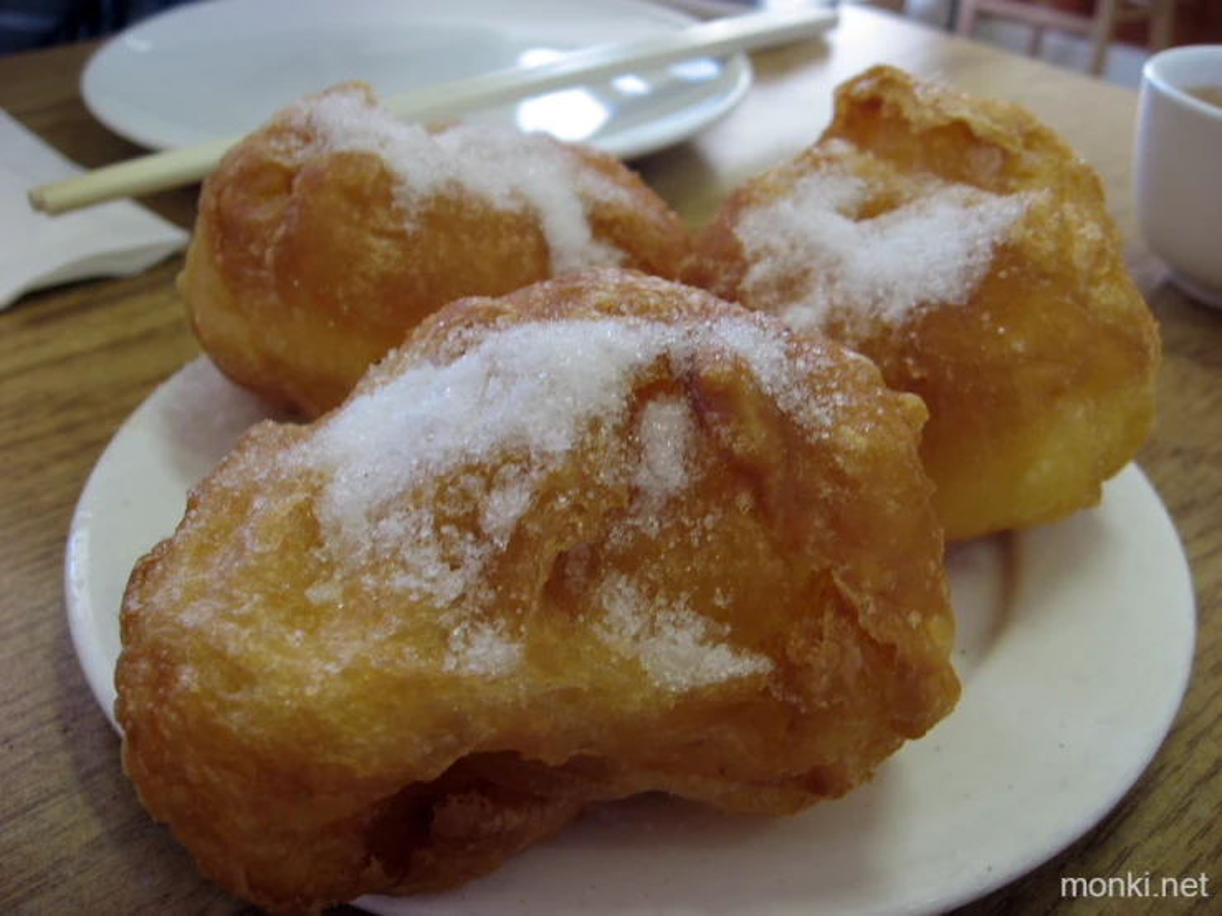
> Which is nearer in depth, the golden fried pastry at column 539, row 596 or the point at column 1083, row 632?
the golden fried pastry at column 539, row 596
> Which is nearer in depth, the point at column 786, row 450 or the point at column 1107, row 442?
the point at column 786, row 450
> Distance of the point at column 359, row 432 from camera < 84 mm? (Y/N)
N
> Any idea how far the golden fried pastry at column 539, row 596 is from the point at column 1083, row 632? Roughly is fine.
82 mm
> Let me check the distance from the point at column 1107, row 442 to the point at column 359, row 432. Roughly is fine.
109 mm
